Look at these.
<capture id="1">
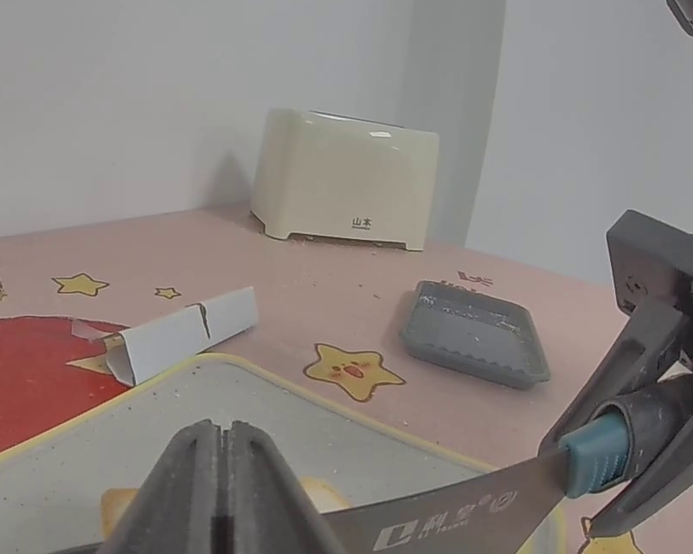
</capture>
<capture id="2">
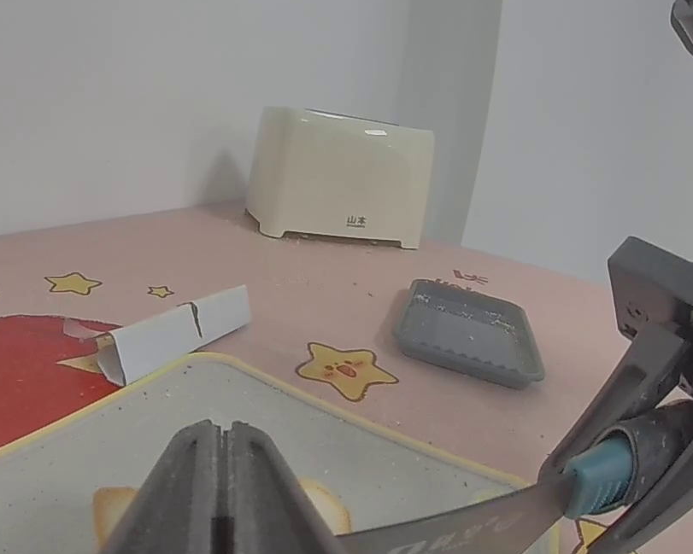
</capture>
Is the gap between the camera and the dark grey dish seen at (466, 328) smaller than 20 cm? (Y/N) N.
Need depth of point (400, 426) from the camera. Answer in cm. 24.6
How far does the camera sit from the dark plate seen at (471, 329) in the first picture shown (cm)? 38.3
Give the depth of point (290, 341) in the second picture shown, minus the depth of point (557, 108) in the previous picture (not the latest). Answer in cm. -78.5
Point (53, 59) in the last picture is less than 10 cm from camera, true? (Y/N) N.
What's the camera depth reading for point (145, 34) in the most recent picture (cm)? 41.8
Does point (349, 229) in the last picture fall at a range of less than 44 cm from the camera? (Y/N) N.
